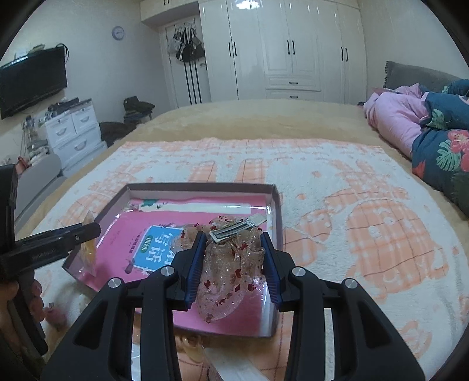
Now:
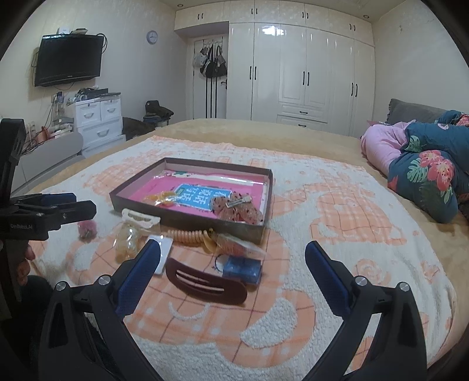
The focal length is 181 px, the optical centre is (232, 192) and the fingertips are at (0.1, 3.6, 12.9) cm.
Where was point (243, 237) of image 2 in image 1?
[240, 343]
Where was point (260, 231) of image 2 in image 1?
[265, 339]
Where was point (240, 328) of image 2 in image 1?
out of view
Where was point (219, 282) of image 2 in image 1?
out of view
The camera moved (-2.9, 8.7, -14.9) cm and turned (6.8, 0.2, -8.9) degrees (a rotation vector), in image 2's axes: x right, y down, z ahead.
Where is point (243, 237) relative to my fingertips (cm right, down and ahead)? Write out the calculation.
Match in image 1: (240, 343)
Lens distortion: too large to triangulate
Depth by eye ≈ 26.0 cm
Right of the camera ≈ 1.5 cm
Down from the camera ≈ 6.6 cm
From the fingertips = (right, down, depth) − fingertips = (1.5, 6.6, 26.0) − (0.1, 3.6, 12.9) = (1.4, 3.0, 13.1) cm
Between the fingers? no
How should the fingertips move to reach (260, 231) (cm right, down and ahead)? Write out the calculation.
Match in image 1: (265, 339)
Lens distortion: too large to triangulate
Depth by eye ≈ 25.0 cm
Right of the camera = (x − centre x) × depth / focal length = (260 − 232) × 25.0 / 181 = 3.9 cm
Down from the camera = (y − centre y) × depth / focal length = (231 − 192) × 25.0 / 181 = 5.4 cm
From the fingertips = (right, down, depth) − fingertips = (3.9, 5.4, 25.0) − (0.1, 3.6, 12.9) = (3.8, 1.8, 12.1) cm
Between the fingers? no
